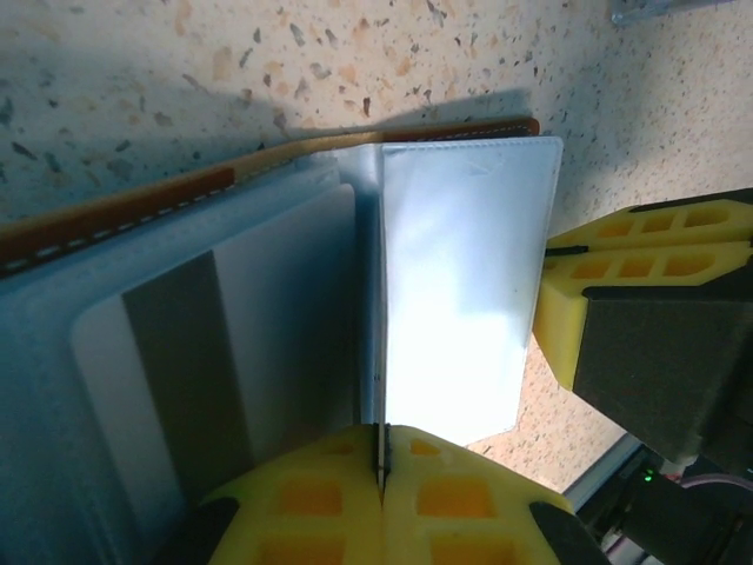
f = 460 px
Q1. A card covers exactly one half of the image, left or right. Which half must it be if the white credit card at (x=165, y=389) is hidden?
A1. left

Q2. Where should a robot be, left or right of the white credit card at (x=165, y=389), to push it away from the side edge of the picture it's nearest?
A2. left

